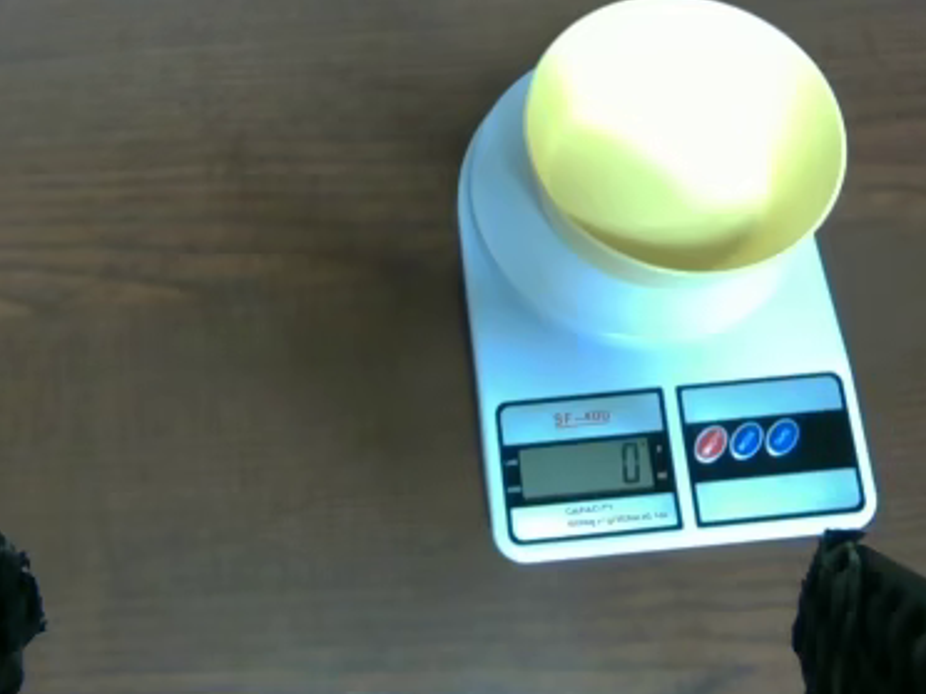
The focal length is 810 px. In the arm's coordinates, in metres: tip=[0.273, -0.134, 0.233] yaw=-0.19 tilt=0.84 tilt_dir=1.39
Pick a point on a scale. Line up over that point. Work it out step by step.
Scale: at (675, 439)
Spot straight below the gripper: (425, 618)
Offset right in the image ≈ 0.099 m
Offset up in the image ≈ 0.068 m
Image right, in the arm's axes = (cos(yaw), sin(yaw)) = (cos(-0.19), sin(-0.19)) = (0.982, -0.189)
Image up, in the arm's axes = (-sin(yaw), cos(yaw)) = (0.189, 0.982)
Move = offset right · image right + offset up · image up = 0.099 · (0.982, -0.189) + 0.068 · (0.189, 0.982) = (0.110, 0.048) m
Goal = tip + move = (0.273, -0.134) + (0.110, 0.048) = (0.383, -0.086) m
Length of the move = √(0.110² + 0.048²) = 0.120 m
Lined up before moving (within 0.02 m)? 0.120 ≥ 0.02, so no
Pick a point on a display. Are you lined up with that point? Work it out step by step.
Display: at (603, 466)
Spot straight below the gripper: (425, 618)
Offset right in the image ≈ 0.069 m
Offset up in the image ≈ 0.057 m
Image right, in the arm's axes = (cos(yaw), sin(yaw)) = (cos(-0.19), sin(-0.19)) = (0.982, -0.189)
Image up, in the arm's axes = (-sin(yaw), cos(yaw)) = (0.189, 0.982)
Move = offset right · image right + offset up · image up = 0.069 · (0.982, -0.189) + 0.057 · (0.189, 0.982) = (0.079, 0.043) m
Goal = tip + move = (0.273, -0.134) + (0.079, 0.043) = (0.352, -0.091) m
Length of the move = √(0.079² + 0.043²) = 0.090 m
Lined up (within 0.02 m)? 0.090 ≥ 0.02, so no
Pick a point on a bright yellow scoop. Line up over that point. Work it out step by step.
Bright yellow scoop: at (680, 115)
Spot straight below the gripper: (425, 618)
Offset right in the image ≈ 0.106 m
Offset up in the image ≈ 0.197 m
Image right, in the arm's axes = (cos(yaw), sin(yaw)) = (cos(-0.19), sin(-0.19)) = (0.982, -0.189)
Image up, in the arm's axes = (-sin(yaw), cos(yaw)) = (0.189, 0.982)
Move = offset right · image right + offset up · image up = 0.106 · (0.982, -0.189) + 0.197 · (0.189, 0.982) = (0.141, 0.173) m
Goal = tip + move = (0.273, -0.134) + (0.141, 0.173) = (0.414, 0.039) m
Length of the move = √(0.141² + 0.173²) = 0.223 m
Lined up before moving (within 0.02 m)? 0.223 ≥ 0.02, so no
